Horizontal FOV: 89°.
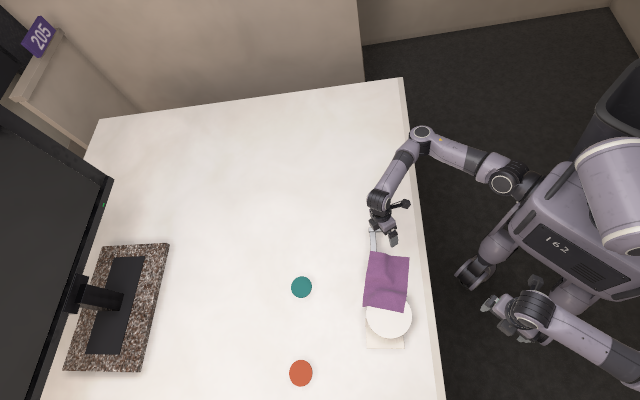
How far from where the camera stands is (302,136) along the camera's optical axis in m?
1.637

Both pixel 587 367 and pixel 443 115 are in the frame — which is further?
pixel 443 115

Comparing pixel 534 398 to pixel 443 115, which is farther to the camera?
pixel 443 115

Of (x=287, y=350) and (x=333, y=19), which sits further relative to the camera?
(x=333, y=19)

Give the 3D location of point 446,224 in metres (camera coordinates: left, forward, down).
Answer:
(-0.788, 2.049, 0.153)

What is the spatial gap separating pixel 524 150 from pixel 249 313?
78.65 inches

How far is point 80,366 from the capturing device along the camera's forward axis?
1307 mm

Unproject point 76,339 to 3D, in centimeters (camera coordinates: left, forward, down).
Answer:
(100.8, 136.2, 57.7)

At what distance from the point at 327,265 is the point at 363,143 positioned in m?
0.601

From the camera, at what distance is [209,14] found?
2.010 meters

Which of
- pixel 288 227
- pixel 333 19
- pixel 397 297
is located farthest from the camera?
pixel 333 19

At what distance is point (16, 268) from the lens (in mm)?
1037

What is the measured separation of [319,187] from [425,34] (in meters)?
2.084

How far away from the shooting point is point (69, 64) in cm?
217.5

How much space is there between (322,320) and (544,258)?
759 mm

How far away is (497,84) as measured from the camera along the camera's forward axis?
244.0cm

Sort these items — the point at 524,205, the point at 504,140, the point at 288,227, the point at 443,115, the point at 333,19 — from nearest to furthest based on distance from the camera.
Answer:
the point at 524,205, the point at 288,227, the point at 333,19, the point at 504,140, the point at 443,115

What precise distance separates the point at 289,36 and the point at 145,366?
197.2 centimetres

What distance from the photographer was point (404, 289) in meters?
1.219

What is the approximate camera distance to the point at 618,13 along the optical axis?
2.463m

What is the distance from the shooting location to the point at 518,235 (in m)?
1.008

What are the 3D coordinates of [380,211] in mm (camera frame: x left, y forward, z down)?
(-188, 1021, 36)

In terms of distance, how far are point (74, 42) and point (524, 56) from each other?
3.215 m
